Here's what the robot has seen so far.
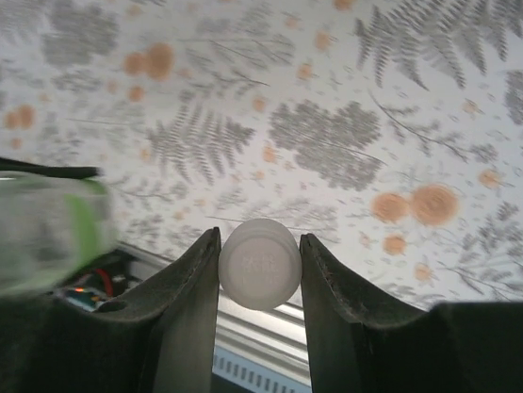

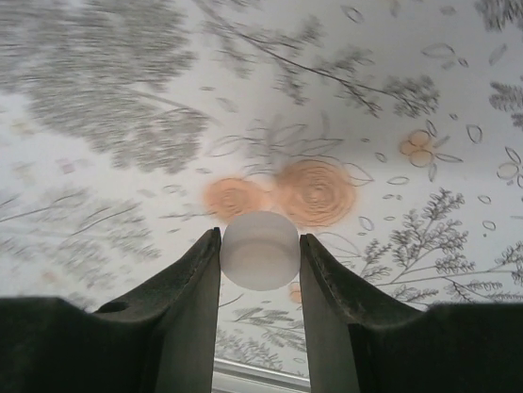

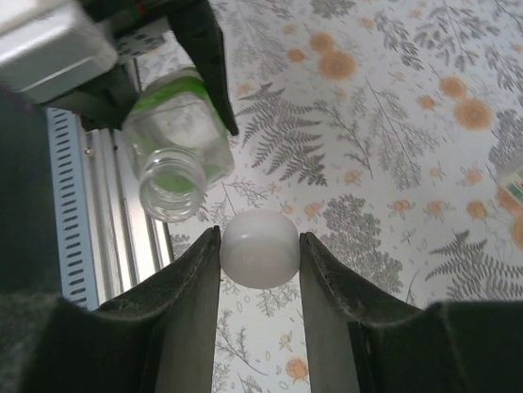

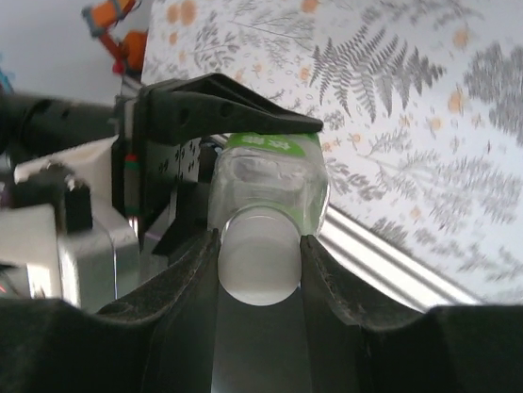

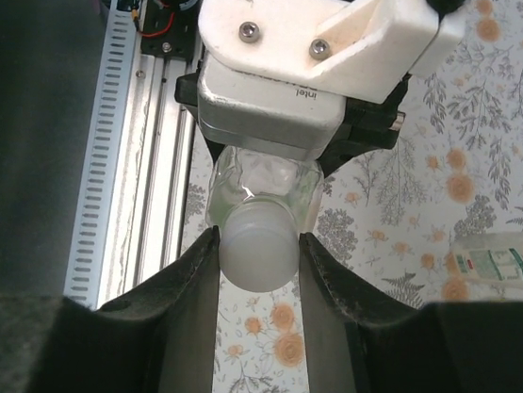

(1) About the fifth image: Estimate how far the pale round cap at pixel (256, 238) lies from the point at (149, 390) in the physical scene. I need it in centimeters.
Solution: 8.3 cm
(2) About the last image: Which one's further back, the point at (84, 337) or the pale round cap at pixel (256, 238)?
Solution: the pale round cap at pixel (256, 238)
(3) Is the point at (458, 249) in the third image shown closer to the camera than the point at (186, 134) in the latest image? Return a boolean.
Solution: true
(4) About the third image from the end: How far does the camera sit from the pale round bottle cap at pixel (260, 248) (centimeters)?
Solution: 13.5 cm
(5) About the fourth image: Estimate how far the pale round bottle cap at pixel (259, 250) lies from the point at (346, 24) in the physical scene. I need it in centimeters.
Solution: 36.8 cm
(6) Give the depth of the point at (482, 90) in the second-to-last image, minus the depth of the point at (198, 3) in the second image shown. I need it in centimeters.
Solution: 19.5 cm
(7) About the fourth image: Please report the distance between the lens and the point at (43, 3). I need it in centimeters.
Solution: 58.9 cm
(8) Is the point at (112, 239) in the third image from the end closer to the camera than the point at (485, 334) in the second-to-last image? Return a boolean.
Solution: false
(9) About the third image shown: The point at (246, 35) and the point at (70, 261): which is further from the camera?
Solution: the point at (246, 35)
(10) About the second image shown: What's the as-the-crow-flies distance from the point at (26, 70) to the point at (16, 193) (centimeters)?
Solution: 7.9 cm
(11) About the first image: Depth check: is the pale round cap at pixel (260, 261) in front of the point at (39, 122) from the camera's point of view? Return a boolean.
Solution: true
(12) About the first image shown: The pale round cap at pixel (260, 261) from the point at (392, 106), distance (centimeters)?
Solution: 28.1 cm
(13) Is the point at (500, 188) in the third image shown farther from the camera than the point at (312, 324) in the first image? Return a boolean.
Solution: true
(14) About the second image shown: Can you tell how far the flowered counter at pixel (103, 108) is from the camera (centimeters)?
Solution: 17.7 cm
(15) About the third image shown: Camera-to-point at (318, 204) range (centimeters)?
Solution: 41.7 cm
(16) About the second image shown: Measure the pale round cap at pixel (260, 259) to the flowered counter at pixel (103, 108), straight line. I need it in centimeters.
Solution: 10.7 cm
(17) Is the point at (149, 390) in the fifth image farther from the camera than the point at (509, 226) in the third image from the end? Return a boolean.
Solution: false
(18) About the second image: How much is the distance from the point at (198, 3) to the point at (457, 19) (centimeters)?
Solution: 9.8 cm
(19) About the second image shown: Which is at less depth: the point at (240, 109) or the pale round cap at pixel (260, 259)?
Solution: the pale round cap at pixel (260, 259)
